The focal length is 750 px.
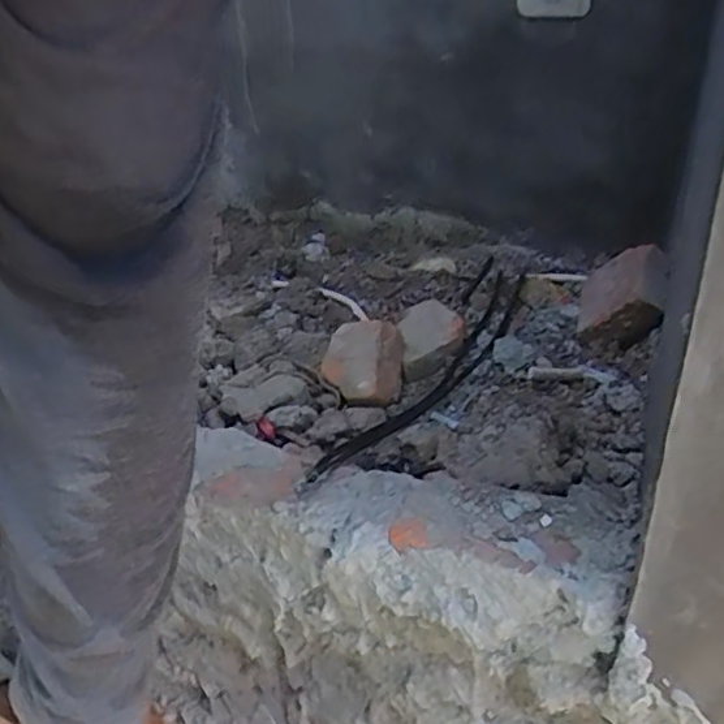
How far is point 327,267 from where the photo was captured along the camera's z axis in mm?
1049

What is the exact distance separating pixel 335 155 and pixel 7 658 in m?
0.75

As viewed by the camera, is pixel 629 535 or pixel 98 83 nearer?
pixel 98 83

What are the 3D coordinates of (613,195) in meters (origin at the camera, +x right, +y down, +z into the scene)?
(0.323, -0.213, 0.958)

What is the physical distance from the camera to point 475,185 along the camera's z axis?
3.062ft

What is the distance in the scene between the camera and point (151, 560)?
0.38 m

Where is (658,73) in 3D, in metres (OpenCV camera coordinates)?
(0.336, -0.327, 0.848)

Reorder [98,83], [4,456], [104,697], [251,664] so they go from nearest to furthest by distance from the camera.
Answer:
[98,83]
[4,456]
[104,697]
[251,664]

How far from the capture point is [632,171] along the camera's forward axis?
0.92 m

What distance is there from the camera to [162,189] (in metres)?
0.30

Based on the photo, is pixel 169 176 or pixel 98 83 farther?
pixel 169 176

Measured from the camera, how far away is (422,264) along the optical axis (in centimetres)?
103.3

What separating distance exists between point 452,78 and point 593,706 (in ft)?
2.36

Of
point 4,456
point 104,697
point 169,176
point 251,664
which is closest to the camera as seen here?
point 169,176

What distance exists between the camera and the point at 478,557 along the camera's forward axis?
527 millimetres

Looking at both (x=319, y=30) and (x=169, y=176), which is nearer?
(x=169, y=176)

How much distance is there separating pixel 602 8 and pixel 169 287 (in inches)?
29.80

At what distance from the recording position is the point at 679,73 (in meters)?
0.82

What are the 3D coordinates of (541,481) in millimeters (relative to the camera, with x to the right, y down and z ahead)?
(149, 99, 621)

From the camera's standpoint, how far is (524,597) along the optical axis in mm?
518

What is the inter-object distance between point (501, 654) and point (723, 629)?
16.5 centimetres

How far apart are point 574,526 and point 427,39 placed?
2.188 feet

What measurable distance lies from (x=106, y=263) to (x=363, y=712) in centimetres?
49.0
